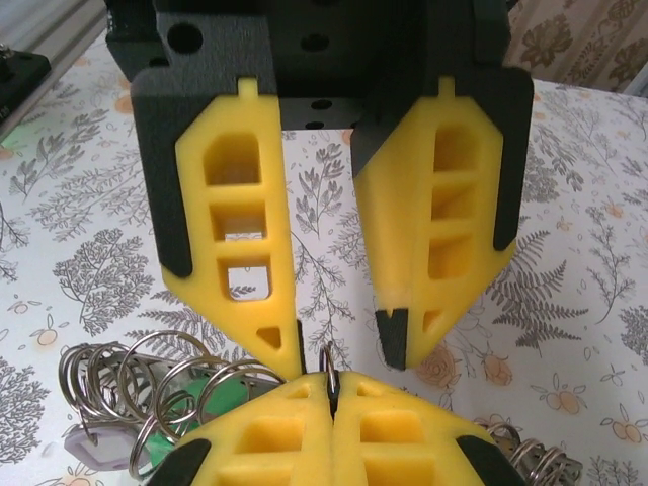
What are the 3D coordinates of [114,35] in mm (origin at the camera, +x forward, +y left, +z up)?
(92, 50, 49)

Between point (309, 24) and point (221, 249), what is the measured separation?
52 millimetres

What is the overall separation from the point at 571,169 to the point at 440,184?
14.82 inches

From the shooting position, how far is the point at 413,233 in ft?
0.28

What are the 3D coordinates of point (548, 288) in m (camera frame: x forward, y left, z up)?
(0.286, -0.161, -0.033)

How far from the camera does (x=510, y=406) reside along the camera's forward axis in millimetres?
226

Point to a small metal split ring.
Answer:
(329, 362)

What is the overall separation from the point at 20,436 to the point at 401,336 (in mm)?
194

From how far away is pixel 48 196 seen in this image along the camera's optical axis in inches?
10.69

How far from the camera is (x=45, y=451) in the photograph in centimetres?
18.0

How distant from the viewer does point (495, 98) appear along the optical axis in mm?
83

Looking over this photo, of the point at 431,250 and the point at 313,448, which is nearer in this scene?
the point at 313,448

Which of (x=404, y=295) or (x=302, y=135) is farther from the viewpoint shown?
(x=302, y=135)

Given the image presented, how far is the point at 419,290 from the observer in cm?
8.9

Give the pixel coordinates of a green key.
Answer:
[193,389]

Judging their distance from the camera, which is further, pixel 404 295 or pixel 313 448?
pixel 404 295

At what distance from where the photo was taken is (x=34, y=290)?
228mm

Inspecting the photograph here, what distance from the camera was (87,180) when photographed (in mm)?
285

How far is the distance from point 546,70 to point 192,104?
654mm
